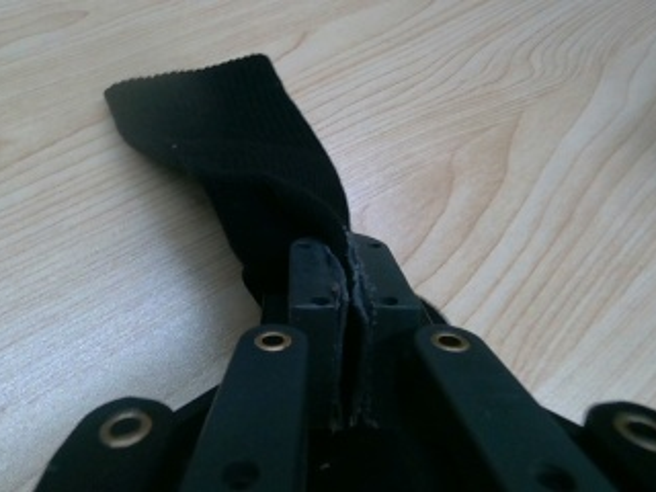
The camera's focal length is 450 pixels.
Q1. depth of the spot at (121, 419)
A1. Its depth is about 59 mm.

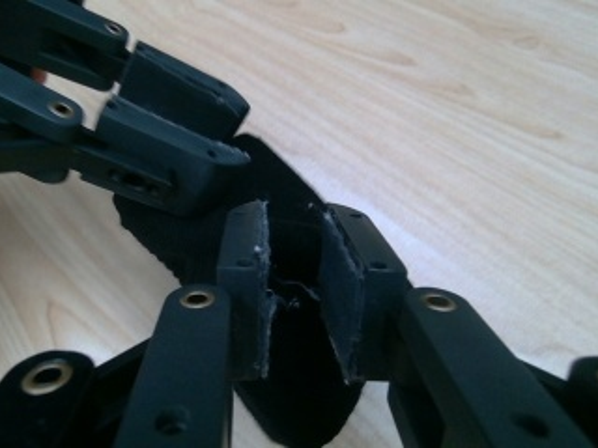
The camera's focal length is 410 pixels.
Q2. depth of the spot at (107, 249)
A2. Its depth is about 173 mm.

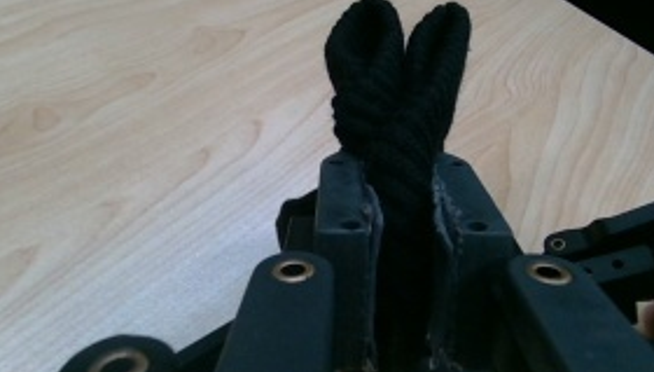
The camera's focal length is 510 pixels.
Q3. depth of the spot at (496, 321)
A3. Its depth is about 79 mm.

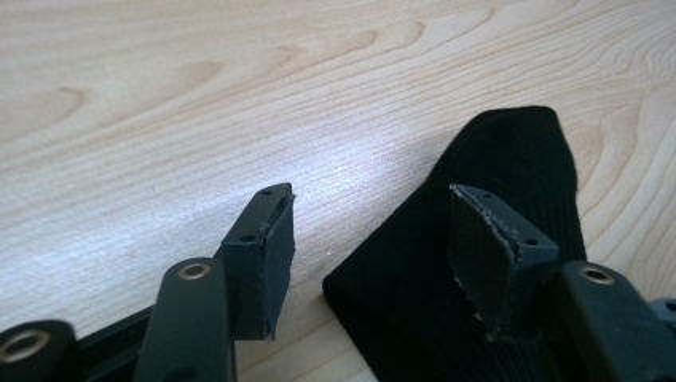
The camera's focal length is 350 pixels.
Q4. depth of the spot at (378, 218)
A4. Its depth is about 133 mm.

